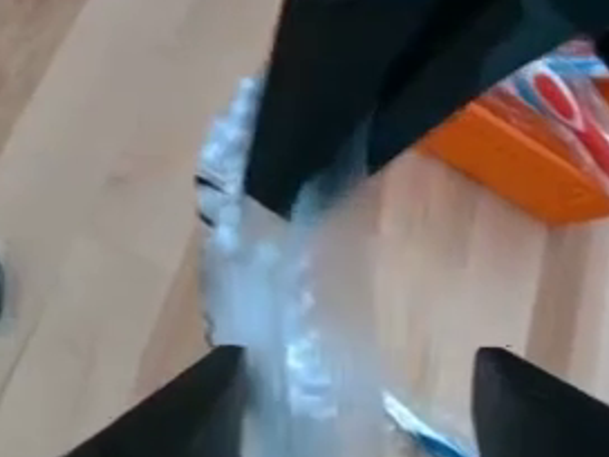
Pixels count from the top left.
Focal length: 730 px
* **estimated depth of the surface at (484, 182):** 384 millimeters
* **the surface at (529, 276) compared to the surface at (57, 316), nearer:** the surface at (57, 316)
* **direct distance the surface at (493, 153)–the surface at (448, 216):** 39 millimeters
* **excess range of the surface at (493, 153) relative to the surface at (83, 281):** 60 millimeters
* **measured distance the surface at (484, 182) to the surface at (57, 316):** 223 millimeters
